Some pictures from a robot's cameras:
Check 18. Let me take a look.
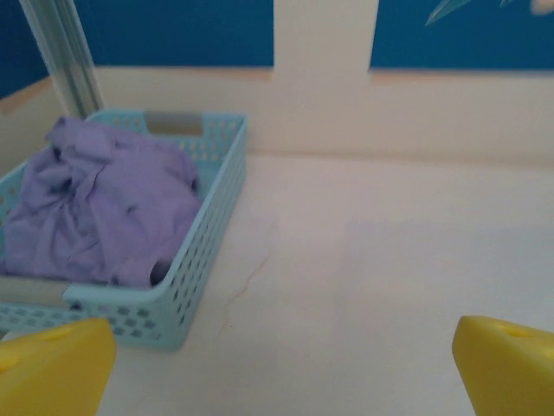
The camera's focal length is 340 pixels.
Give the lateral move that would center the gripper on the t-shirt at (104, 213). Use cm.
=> left by 15.6
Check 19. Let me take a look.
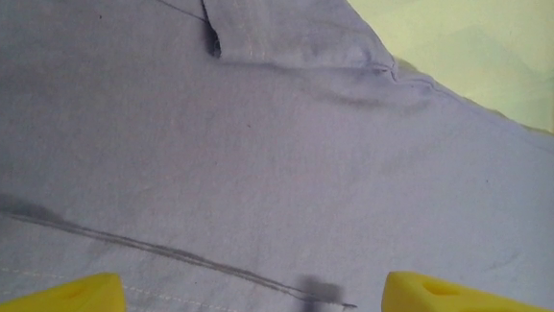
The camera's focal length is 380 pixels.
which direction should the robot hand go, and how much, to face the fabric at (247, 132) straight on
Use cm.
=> left by 0.2, up by 0.2
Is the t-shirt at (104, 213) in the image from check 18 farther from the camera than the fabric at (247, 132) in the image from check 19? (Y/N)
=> Y
